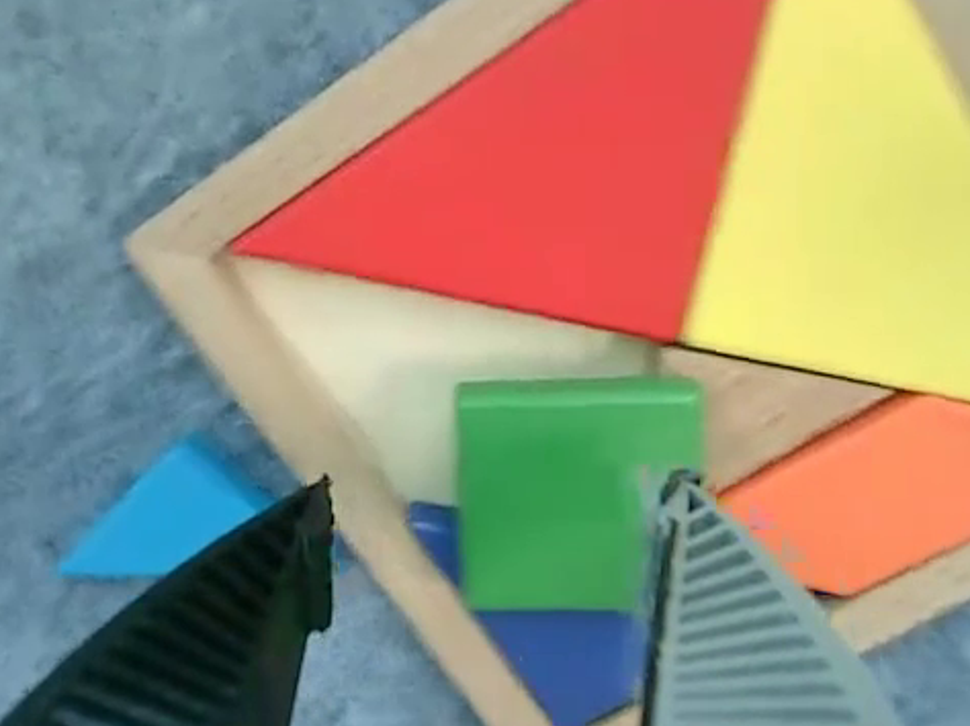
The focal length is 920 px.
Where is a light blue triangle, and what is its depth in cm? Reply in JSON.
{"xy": [174, 516], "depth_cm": 15.3}
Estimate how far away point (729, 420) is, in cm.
14.0
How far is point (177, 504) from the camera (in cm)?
15.3
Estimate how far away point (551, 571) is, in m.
0.143
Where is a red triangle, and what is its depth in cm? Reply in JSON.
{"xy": [553, 183], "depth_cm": 13.3}
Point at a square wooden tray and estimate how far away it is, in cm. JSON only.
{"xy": [174, 252], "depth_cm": 14.2}
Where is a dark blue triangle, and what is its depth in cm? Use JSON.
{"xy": [563, 661], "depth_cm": 15.4}
